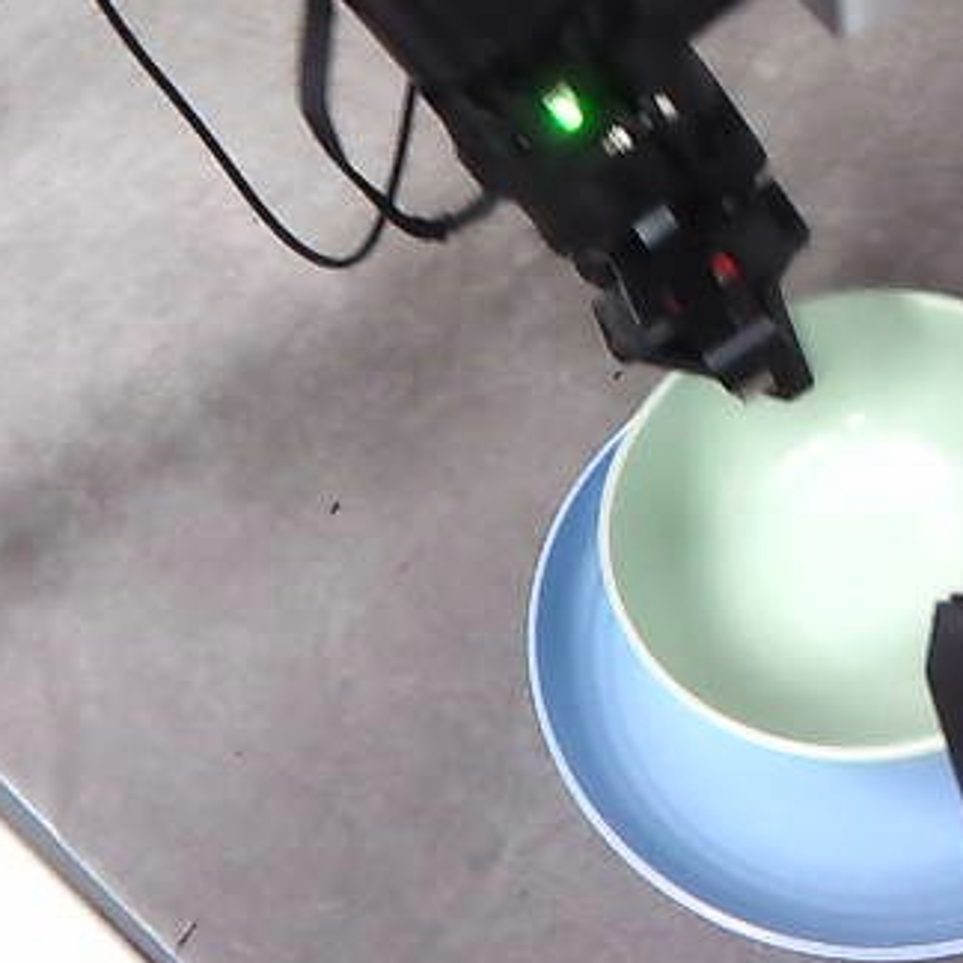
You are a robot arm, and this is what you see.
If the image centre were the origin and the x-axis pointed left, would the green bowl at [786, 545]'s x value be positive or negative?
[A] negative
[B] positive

A

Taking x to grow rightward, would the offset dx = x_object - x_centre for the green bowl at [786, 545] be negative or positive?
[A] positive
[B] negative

A

